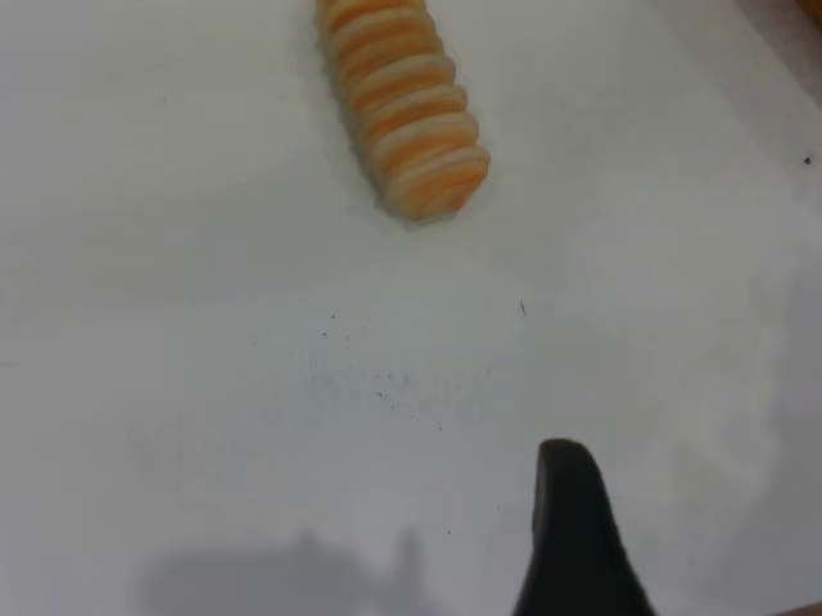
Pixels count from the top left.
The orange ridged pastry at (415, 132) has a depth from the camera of 40.2cm.
